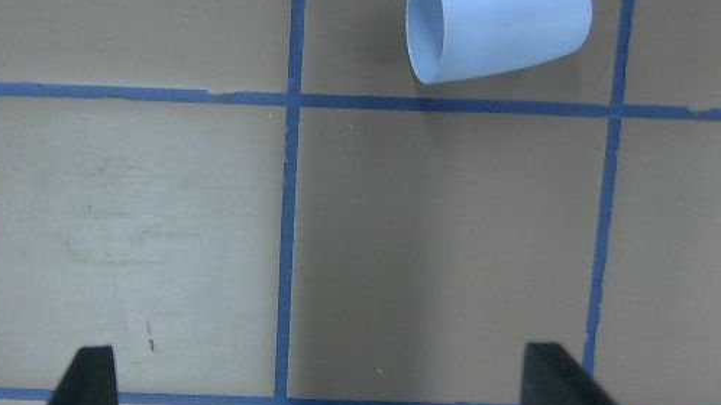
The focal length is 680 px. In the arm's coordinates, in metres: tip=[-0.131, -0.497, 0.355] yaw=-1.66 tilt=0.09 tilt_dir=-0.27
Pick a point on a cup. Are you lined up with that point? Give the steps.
Cup: at (478, 19)
Where the gripper would land: (288, 189)
Error right in the picture ≈ 0.116 m
Error up in the picture ≈ 0.113 m
Picture right, in the arm's axes = (cos(yaw), sin(yaw)) = (cos(-1.66), sin(-1.66)) = (-0.089, -0.996)
Picture up, in the arm's axes = (-sin(yaw), cos(yaw)) = (0.996, -0.089)
Move = error right × picture right + error up × picture up = 0.116 × (-0.089, -0.996) + 0.113 × (0.996, -0.089) = (0.102, -0.126) m
New position = tip + move = (-0.131, -0.497) + (0.102, -0.126) = (-0.029, -0.623) m
Distance to move = √(0.102² + (-0.126)²) = 0.162 m
Lined up (within 0.02 m)? 0.162 ≥ 0.02, so no
